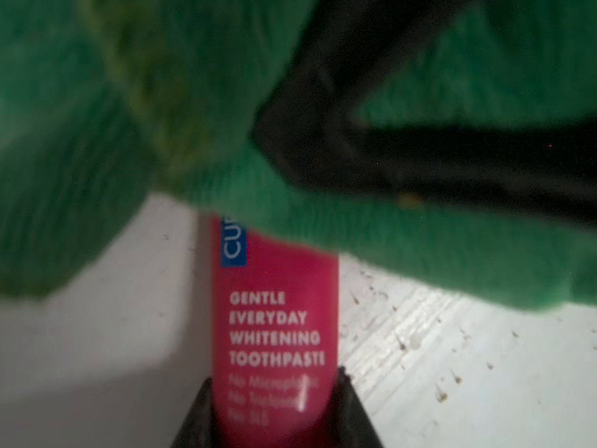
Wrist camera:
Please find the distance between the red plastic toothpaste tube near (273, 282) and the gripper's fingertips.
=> From the fingertips, the distance to the red plastic toothpaste tube comes to 0.032 meters.
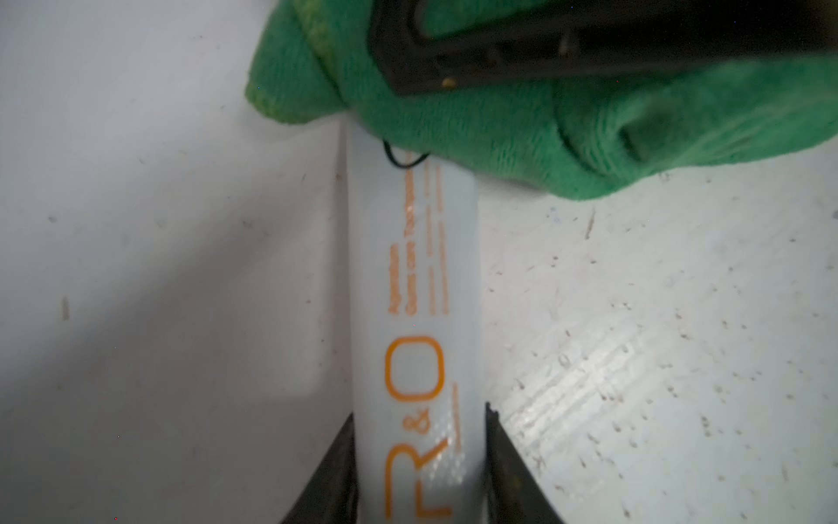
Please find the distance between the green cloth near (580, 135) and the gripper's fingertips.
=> From the fingertips, the distance to the green cloth comes to 0.089 meters.
